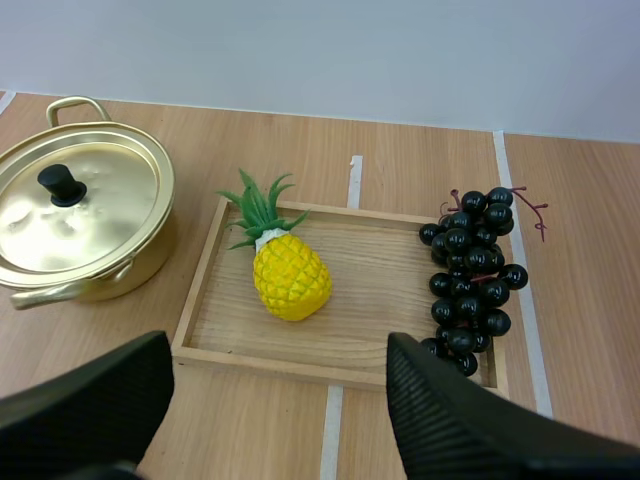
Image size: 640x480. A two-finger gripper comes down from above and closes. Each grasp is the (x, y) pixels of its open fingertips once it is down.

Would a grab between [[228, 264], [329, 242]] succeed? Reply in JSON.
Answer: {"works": true}

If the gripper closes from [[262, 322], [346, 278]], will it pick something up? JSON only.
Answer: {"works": false, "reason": "off_balance"}

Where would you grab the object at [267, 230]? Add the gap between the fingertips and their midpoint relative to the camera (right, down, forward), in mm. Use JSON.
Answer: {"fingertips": [[240, 264], [311, 242]], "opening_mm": 64, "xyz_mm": [-40, 9, 335]}

